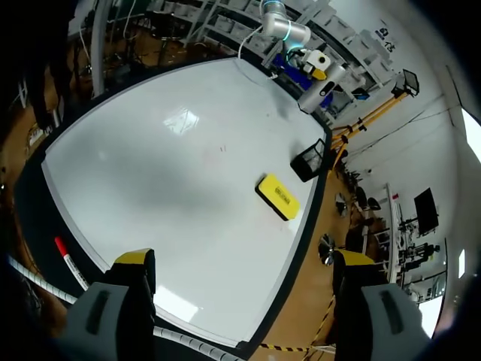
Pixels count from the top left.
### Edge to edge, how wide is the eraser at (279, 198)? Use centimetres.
That'd be about 5.6 centimetres.

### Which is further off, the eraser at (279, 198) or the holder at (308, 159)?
Looks like the holder.

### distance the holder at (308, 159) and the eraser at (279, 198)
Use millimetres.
Roughly 147 millimetres.

